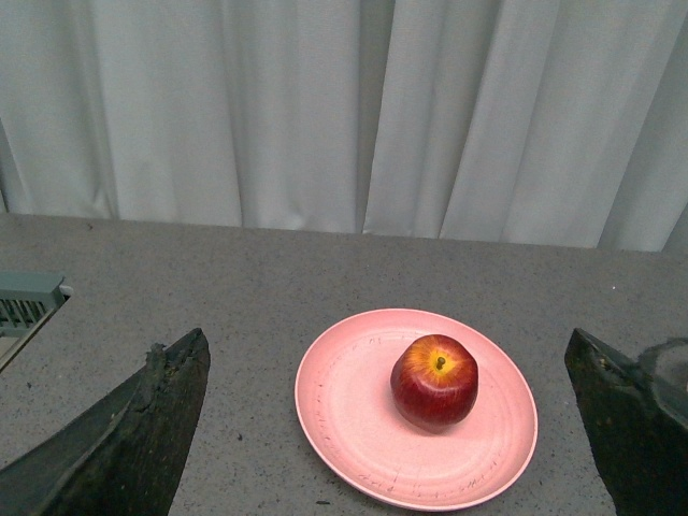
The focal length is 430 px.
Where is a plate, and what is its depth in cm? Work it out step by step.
Position in the image: (412, 468)
Edge pixels: (305, 354), (527, 465)
Span in the image = √((527 − 305)² + (465 − 354)²) = 248 px
Actual span ≈ 22.2 cm
Distance from the camera = focal length × actual span ÷ span in the image = 430 × 22.2 ÷ 248 = 38.5 cm
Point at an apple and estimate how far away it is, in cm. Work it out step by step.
Position in the image: (433, 381)
Edge pixels: (403, 415), (466, 352)
Span in the image = √((466 − 403)² + (415 − 352)²) = 89 px
Actual span ≈ 7.9 cm
Distance from the camera = focal length × actual span ÷ span in the image = 430 × 7.9 ÷ 89 = 38.2 cm
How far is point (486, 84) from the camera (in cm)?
56.3
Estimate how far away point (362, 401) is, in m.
0.420
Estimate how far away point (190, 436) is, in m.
0.090
